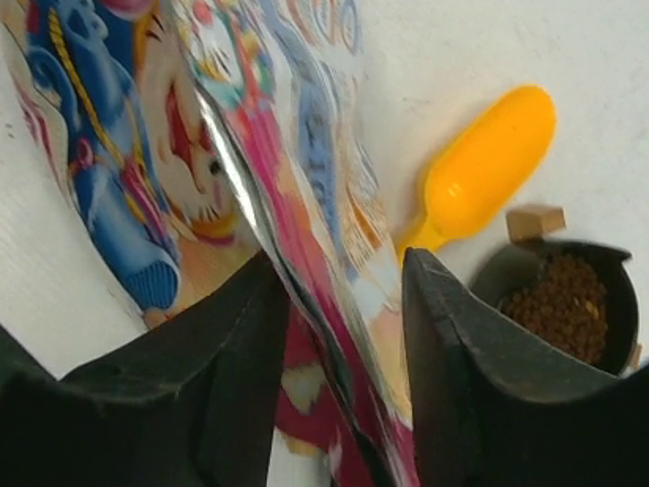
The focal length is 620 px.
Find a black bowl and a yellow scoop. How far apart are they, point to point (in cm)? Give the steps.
Black bowl: pixel (517, 264), depth ≈ 43.8 cm
Yellow scoop: pixel (479, 173), depth ≈ 42.4 cm
Gap in the image plane ≈ 7.1 cm
Depth gap = 43.8 - 42.4 = 1.4 cm
Distance = sqrt(gap in the image plane^2 + depth gap^2) = sqrt(7.1^2 + 1.4^2) = 7.2 cm
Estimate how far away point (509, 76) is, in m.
0.48
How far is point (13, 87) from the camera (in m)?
0.36
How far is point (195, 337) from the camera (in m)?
0.09
